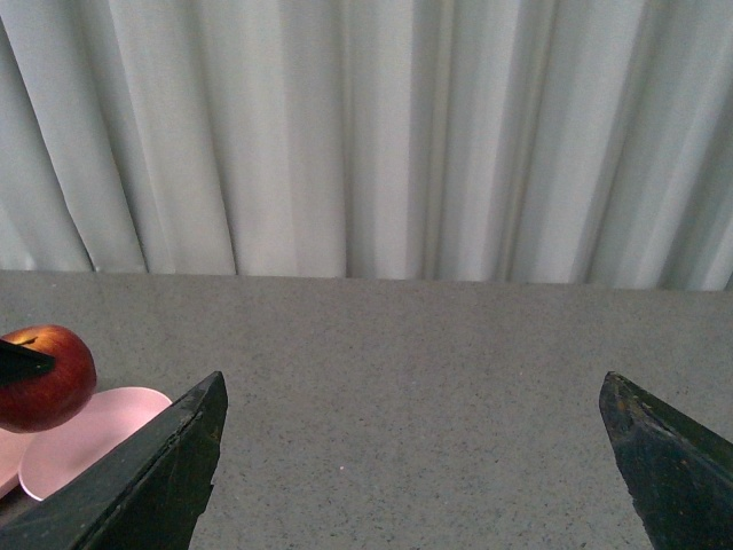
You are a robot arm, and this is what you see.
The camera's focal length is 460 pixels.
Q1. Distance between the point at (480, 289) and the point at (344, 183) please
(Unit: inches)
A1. 10.2 inches

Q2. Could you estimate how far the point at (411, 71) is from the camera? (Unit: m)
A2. 0.564 meters

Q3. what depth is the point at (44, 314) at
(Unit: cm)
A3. 62.9 centimeters

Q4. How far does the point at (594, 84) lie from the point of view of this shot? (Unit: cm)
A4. 57.2 centimeters

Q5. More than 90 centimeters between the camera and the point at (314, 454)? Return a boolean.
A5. False

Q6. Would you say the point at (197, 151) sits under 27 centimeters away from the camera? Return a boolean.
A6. False

